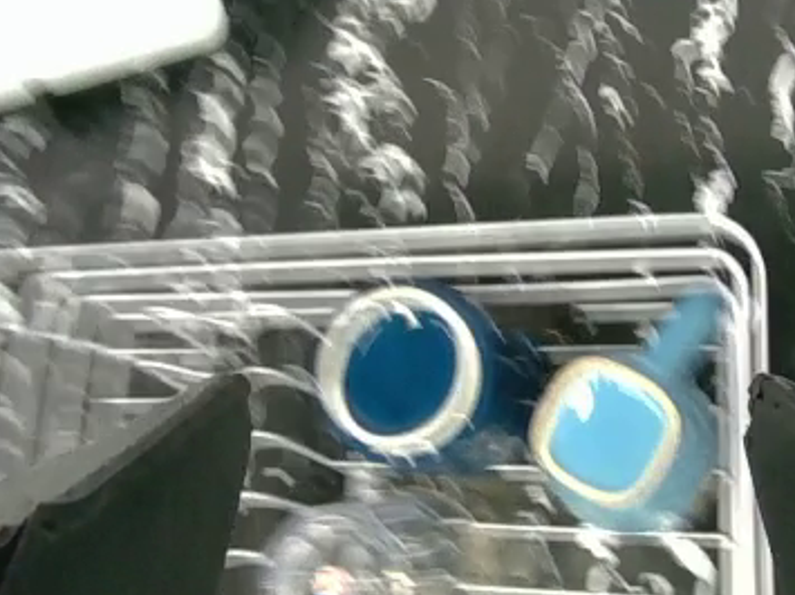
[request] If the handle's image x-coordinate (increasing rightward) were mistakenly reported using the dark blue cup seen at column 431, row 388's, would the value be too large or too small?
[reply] too small
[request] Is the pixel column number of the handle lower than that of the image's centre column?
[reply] no
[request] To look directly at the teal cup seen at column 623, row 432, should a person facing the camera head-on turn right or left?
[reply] left
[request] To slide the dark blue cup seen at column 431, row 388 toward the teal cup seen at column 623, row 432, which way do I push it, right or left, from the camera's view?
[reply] right
